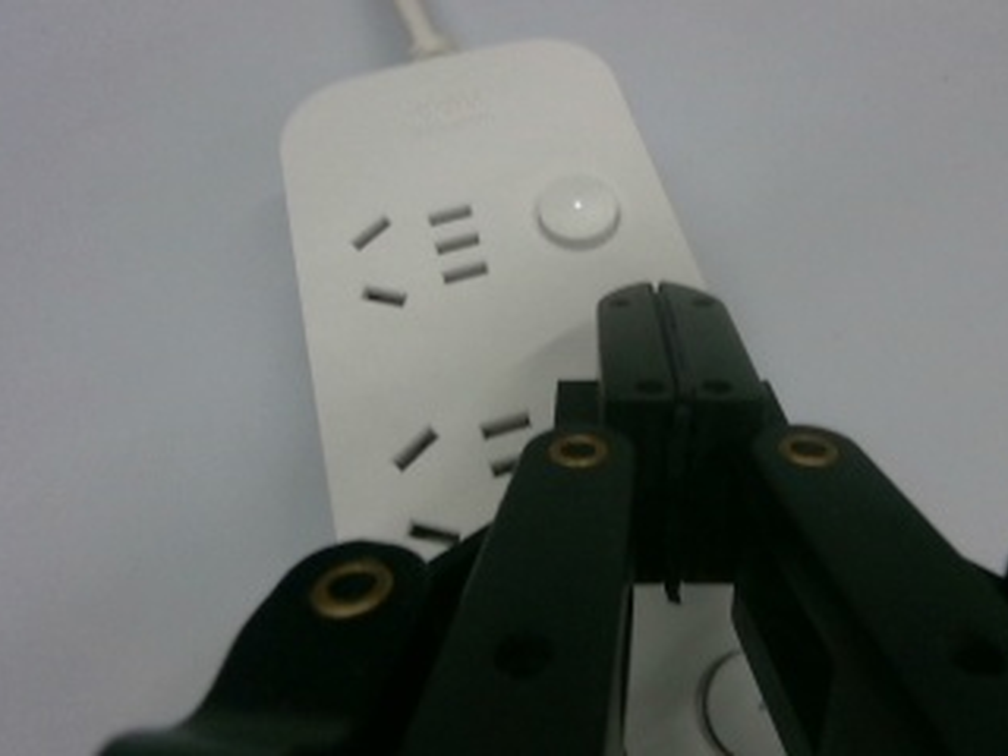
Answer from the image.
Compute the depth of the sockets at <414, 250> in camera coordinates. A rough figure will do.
0.12m
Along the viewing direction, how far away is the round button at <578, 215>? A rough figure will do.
0.12m
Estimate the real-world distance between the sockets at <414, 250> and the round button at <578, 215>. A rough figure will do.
0.03m
